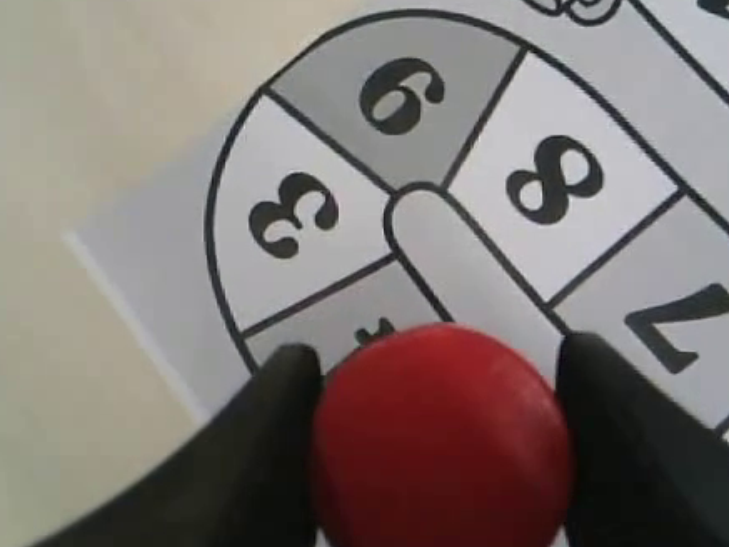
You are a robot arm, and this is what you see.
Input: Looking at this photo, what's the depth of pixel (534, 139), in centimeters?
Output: 20.5 cm
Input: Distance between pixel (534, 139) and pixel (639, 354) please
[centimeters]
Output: 5.9 cm
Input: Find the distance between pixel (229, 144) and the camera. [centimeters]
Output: 21.9 cm
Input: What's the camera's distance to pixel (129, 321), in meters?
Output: 0.216 m
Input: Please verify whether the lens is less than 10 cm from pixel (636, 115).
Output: Nope
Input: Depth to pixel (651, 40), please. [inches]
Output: 8.0 in
